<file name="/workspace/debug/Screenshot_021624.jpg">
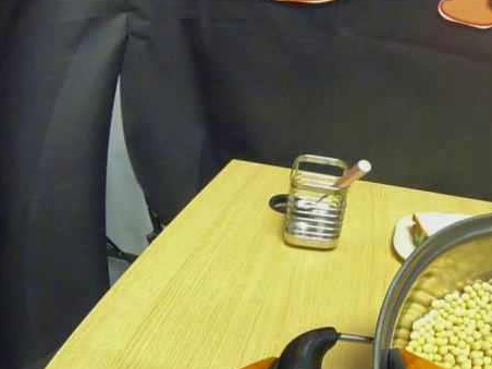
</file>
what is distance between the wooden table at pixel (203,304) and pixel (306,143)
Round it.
~49 cm
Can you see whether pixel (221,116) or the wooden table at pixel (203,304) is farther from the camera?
Pixel (221,116) is the more distant one.
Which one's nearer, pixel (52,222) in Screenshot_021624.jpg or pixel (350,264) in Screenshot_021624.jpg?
Pixel (350,264) in Screenshot_021624.jpg.
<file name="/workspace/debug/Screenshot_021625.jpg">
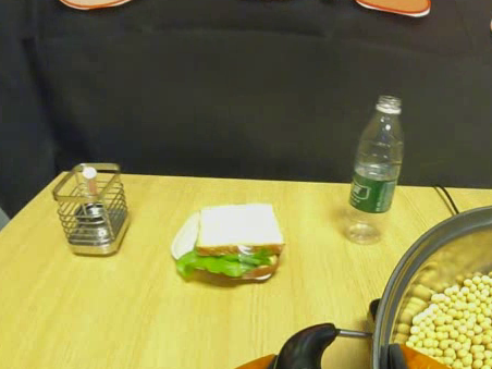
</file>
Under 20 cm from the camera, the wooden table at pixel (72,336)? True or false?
False
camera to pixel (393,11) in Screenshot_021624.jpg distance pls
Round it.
I'd estimate 53 cm.
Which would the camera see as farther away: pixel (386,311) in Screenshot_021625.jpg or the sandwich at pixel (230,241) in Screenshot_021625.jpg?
Farther: the sandwich at pixel (230,241) in Screenshot_021625.jpg
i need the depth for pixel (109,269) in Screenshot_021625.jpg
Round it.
It's roughly 42 cm from the lens.
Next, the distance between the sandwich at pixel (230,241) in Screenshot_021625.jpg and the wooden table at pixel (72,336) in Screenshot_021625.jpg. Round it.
My estimate is 23 cm.
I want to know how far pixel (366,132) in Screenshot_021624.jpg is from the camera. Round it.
Depth: 67 cm.
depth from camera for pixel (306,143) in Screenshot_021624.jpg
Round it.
It's about 73 cm away.
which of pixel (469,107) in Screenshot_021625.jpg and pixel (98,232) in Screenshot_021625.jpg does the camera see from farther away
The farther one is pixel (469,107) in Screenshot_021625.jpg.
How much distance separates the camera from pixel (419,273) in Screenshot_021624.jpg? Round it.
Approximately 18 cm.
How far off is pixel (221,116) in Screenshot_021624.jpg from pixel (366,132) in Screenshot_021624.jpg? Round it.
About 33 cm, straight-line.
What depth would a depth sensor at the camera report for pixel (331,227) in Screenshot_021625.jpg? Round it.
Estimated at 51 cm.
